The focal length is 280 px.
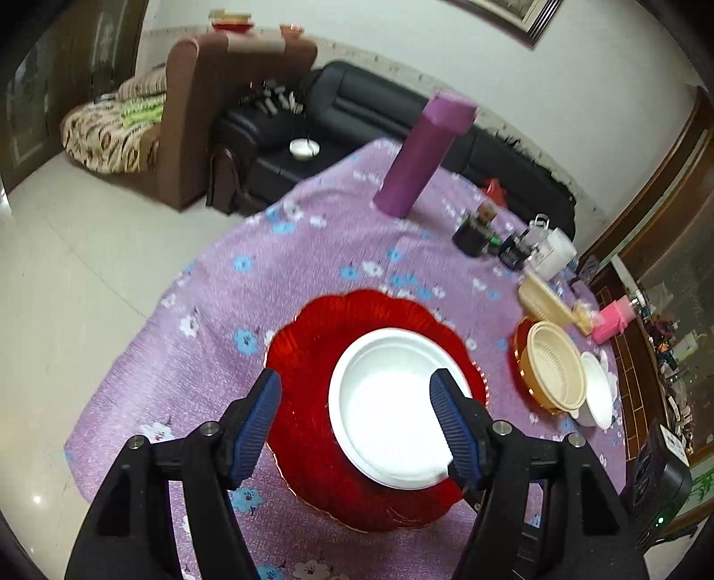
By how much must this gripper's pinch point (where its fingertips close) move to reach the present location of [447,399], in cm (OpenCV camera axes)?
(3.4, 0.2, -3.8)

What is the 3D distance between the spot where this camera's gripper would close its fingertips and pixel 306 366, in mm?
79

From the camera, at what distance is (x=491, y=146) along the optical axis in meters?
1.222

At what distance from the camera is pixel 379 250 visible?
14.06 inches

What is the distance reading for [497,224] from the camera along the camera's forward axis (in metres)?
0.588

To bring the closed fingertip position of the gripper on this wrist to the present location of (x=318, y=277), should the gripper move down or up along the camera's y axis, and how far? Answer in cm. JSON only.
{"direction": "up", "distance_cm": 5.9}

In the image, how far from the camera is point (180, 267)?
102.9 cm

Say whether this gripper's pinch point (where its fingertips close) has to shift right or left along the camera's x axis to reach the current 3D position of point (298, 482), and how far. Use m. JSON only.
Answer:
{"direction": "left", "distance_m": 0.035}

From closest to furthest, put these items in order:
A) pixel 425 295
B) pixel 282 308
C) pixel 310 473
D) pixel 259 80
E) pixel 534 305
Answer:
pixel 310 473
pixel 282 308
pixel 425 295
pixel 534 305
pixel 259 80

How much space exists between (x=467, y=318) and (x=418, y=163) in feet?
0.754

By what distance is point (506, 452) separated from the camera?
0.061 meters

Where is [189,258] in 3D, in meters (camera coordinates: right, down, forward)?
(-0.753, -0.188, 1.073)

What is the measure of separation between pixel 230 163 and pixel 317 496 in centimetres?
133.2

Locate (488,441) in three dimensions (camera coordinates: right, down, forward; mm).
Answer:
(40, 42, 68)

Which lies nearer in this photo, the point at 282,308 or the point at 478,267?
the point at 282,308

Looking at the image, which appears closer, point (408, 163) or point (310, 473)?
point (310, 473)

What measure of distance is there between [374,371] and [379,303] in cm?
6.4

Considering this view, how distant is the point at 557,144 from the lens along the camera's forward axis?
3.849ft

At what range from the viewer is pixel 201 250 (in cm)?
112.0

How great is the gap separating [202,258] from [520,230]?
73.4 centimetres

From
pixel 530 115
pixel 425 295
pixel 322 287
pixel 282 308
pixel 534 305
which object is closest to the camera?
pixel 282 308

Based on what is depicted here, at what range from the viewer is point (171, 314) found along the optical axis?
20.0 cm

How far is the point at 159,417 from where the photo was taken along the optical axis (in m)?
0.149

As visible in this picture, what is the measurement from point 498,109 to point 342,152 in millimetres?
1005

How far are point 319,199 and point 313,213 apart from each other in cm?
3.0

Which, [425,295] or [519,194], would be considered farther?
[519,194]

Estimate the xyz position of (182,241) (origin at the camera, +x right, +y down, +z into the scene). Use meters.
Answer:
(-0.824, -0.280, 1.099)
